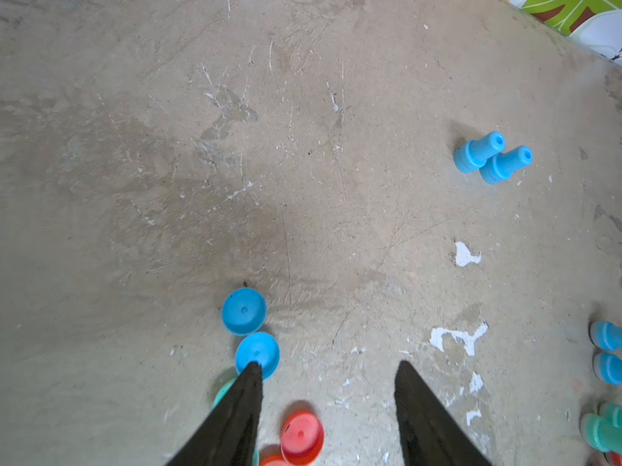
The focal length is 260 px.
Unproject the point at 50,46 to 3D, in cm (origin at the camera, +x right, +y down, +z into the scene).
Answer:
(-15.7, -10.7, 17.1)

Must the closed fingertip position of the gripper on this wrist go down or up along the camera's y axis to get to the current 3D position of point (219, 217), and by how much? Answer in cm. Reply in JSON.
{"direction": "up", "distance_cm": 5.9}

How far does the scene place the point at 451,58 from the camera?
0.27 meters

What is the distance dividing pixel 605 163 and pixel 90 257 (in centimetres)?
54.5

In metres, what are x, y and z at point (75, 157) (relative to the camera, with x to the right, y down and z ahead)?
(-0.136, -0.042, 0.163)

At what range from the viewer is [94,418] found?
5.67 inches

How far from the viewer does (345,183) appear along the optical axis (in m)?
0.21

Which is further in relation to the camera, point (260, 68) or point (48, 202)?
point (260, 68)

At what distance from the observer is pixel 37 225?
15.3cm

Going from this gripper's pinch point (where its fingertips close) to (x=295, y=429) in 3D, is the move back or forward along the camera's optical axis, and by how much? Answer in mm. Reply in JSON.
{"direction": "forward", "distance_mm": 68}

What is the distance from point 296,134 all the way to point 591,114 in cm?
42.4

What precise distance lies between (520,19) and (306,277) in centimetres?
43.2

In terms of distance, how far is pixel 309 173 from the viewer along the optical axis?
0.656 ft

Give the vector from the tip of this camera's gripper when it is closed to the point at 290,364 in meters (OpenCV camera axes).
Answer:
(-0.020, 0.031, 0.076)

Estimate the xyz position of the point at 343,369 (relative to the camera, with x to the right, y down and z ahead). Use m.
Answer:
(0.023, 0.088, 0.180)

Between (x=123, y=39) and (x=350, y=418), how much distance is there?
281mm

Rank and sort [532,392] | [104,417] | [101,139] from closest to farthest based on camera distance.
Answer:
[104,417] < [101,139] < [532,392]

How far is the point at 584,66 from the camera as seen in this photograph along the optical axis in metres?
0.35

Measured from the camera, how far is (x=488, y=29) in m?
0.30

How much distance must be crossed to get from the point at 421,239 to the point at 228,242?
153 mm

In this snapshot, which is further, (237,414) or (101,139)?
(101,139)

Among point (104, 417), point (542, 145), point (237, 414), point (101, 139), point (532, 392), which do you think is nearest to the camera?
point (237, 414)

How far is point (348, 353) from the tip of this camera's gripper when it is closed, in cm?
9.4

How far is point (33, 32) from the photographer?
17.0 cm

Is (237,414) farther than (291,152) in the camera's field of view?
No

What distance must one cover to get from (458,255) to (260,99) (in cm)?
20.5

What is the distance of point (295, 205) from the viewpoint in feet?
0.63
